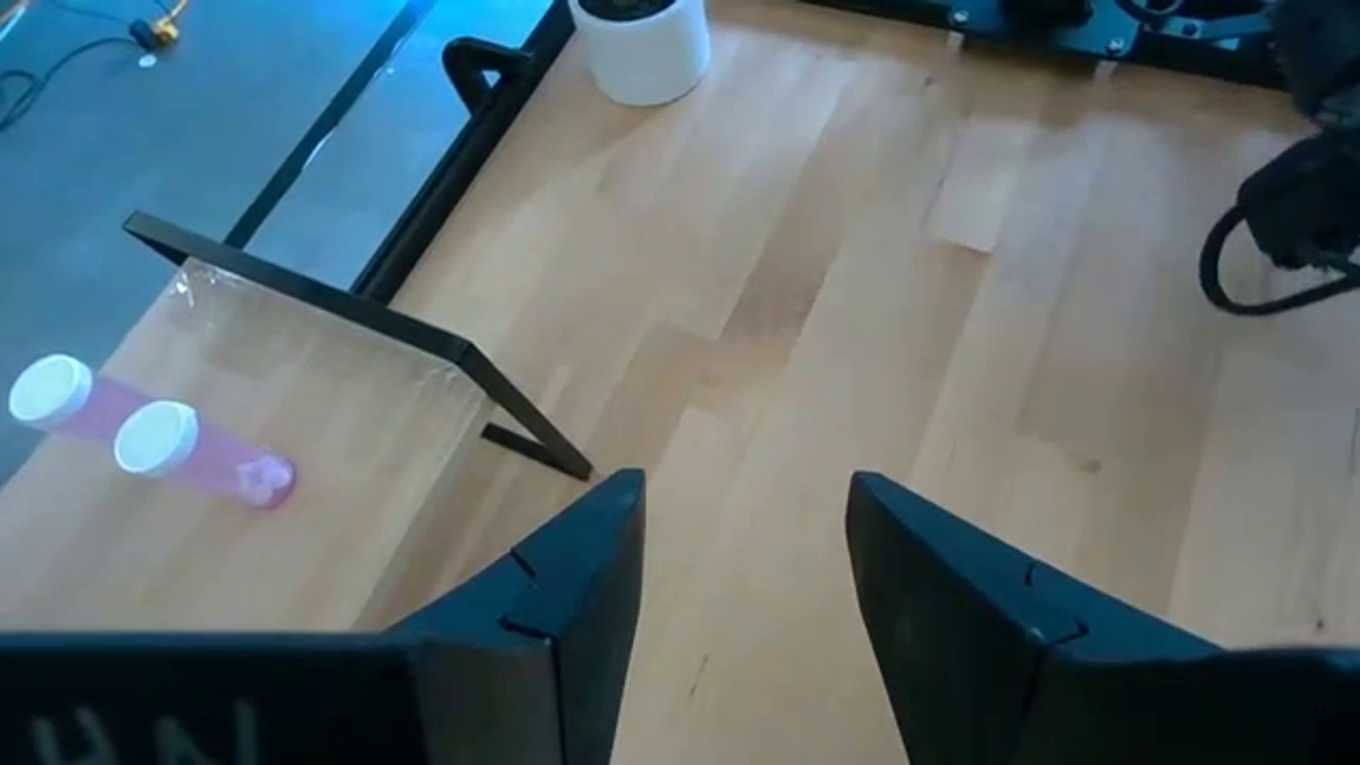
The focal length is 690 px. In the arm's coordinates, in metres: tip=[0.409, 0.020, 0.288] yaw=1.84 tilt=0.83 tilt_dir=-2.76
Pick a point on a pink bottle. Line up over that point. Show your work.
Pink bottle: pixel (173, 445)
Going straight down, the gripper lands at: (772, 674)
Error right in the picture ~ -0.201 m
Error up in the picture ~ 0.058 m
Picture right, in the arm's axes = (cos(yaw), sin(yaw)) = (cos(1.84), sin(1.84)) = (-0.266, 0.964)
Picture up, in the arm's axes = (-sin(yaw), cos(yaw)) = (-0.964, -0.266)
Move = error right * picture right + error up * picture up = -0.201 * (-0.266, 0.964) + 0.058 * (-0.964, -0.266) = (-0.002, -0.209) m
Goal = tip + move = (0.409, 0.020) + (-0.002, -0.209) = (0.407, -0.189) m
Length of the move = sqrt((-0.002)**2 + (-0.209)**2) = 0.209 m
Lined up before moving (within 0.02 m)? 0.209 >= 0.02, so no
